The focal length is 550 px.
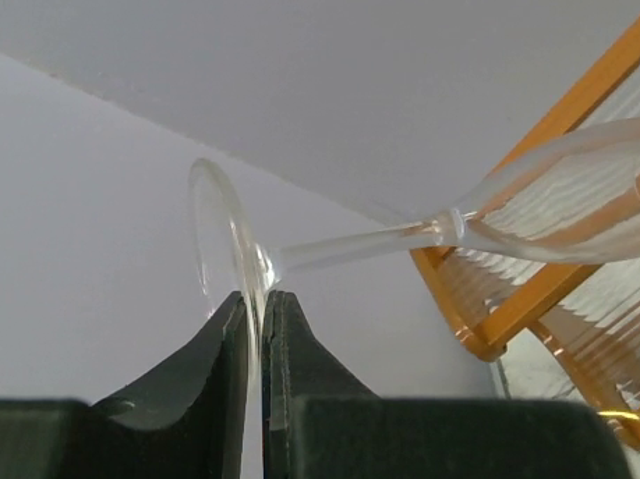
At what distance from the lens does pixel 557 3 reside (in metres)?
0.512

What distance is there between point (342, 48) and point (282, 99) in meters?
0.084

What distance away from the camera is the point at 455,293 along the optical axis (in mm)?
369

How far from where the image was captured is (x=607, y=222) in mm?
177

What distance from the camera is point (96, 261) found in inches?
17.53

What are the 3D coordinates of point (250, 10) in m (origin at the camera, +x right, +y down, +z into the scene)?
(-0.064, -0.209, 0.492)

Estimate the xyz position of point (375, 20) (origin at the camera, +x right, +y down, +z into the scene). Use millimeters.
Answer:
(52, -206, 514)

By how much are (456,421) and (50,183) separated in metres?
0.488

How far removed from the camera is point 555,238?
0.577 feet

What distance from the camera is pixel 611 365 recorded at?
18.03 inches

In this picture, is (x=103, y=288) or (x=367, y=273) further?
(x=367, y=273)

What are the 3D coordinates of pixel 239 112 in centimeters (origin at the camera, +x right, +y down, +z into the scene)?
(-8.7, -13.6, 57.9)

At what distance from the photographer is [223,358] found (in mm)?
95

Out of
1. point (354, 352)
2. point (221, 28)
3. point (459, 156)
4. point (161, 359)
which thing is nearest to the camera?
point (161, 359)

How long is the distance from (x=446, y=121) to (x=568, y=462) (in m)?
0.617

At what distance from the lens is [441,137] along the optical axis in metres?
0.638

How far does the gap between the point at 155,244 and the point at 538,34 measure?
41.8 cm

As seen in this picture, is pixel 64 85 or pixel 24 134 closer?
pixel 24 134

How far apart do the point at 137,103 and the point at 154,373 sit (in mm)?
516

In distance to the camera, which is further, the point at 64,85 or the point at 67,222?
the point at 64,85

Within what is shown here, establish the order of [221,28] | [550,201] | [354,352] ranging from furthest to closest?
[354,352] > [221,28] > [550,201]

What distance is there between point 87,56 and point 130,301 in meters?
0.242

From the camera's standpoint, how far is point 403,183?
695mm
